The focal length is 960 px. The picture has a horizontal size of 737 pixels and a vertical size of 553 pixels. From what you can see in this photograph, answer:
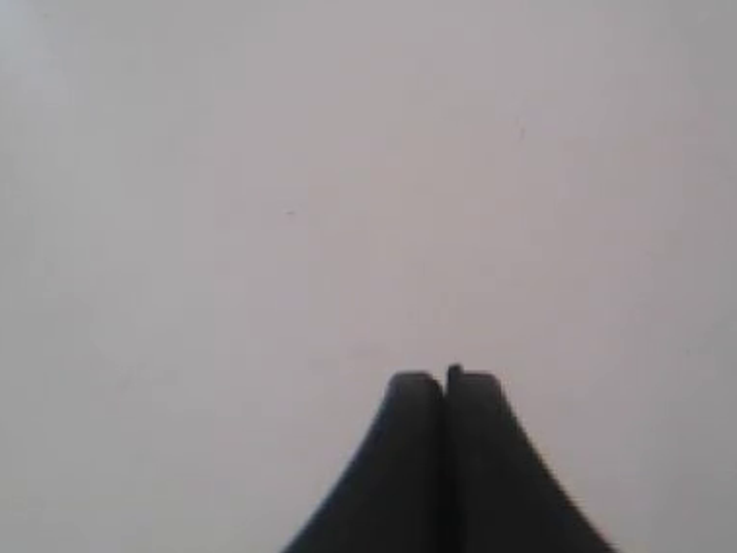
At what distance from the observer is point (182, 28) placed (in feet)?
1.40

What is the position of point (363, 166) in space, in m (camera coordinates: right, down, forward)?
(-0.002, -0.040, 0.345)

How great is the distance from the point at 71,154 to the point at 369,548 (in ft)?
1.06

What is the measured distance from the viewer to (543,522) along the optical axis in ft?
0.28

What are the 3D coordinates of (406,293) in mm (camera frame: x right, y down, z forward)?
(12, 5, 301)

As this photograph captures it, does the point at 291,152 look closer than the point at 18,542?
No

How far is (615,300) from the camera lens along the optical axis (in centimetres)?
28.6

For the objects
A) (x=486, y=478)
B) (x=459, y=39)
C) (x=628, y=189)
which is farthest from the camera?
(x=459, y=39)

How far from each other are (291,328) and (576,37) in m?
0.17

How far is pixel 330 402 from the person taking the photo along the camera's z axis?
280mm

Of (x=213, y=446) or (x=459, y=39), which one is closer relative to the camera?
(x=213, y=446)

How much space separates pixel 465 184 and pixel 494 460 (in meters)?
0.24

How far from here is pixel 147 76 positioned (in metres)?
0.40

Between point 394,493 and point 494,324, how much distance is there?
20.1 cm

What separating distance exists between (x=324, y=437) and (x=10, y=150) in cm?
19.3

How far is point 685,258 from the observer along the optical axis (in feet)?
0.96

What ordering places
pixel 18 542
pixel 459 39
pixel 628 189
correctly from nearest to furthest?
pixel 18 542
pixel 628 189
pixel 459 39

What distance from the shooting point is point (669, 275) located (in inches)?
11.36

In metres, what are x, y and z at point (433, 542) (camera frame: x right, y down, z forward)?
(0.006, 0.023, 0.086)

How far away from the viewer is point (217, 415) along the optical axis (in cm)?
28.4

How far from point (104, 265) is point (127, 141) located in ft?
0.22

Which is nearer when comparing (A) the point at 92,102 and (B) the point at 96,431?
(B) the point at 96,431

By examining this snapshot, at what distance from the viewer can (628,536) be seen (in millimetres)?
239
